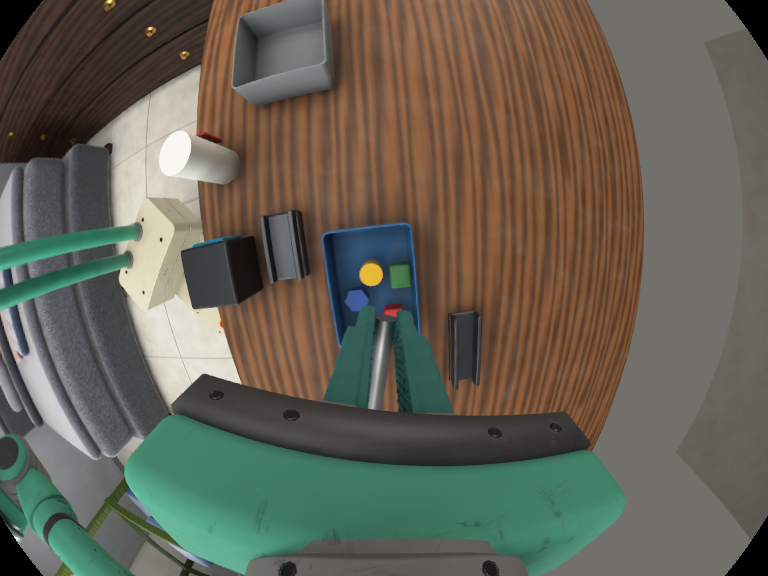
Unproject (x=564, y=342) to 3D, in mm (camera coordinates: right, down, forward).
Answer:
(356, 108, 441)

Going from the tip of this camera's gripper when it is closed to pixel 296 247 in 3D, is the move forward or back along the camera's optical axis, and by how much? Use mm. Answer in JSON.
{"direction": "forward", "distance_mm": 151}

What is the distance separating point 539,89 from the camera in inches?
12.82

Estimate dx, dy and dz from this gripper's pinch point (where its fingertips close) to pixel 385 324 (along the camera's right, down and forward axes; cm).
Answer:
(0.1, -0.1, -1.7)

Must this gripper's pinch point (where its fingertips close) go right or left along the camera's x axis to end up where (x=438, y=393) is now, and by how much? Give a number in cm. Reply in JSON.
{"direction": "right", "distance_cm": 2.2}

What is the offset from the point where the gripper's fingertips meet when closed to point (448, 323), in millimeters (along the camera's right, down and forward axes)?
(103, 30, 213)

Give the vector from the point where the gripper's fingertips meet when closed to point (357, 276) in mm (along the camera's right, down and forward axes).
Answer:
(-40, -44, 198)

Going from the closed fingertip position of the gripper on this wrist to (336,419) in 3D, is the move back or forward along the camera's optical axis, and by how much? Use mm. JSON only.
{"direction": "back", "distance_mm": 140}

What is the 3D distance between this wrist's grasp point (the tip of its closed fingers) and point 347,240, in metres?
0.215

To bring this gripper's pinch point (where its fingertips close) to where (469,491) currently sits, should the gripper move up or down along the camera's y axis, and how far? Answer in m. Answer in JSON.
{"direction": "down", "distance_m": 0.019}

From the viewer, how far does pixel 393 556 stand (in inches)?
1.03

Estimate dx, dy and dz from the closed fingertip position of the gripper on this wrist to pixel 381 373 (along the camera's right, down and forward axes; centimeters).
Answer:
(-0.2, 3.9, -0.6)

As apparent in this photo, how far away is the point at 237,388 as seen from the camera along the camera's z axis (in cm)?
7.0

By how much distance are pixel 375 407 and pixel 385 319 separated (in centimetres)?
7.9

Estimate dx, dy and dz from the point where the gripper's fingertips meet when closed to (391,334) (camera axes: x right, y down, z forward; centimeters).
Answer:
(0.5, 0.7, -1.2)

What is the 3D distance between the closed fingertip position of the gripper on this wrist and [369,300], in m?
0.209

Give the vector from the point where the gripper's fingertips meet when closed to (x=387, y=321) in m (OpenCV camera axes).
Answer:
(0.002, -0.003, -0.016)

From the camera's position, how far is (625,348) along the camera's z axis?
1.483 feet
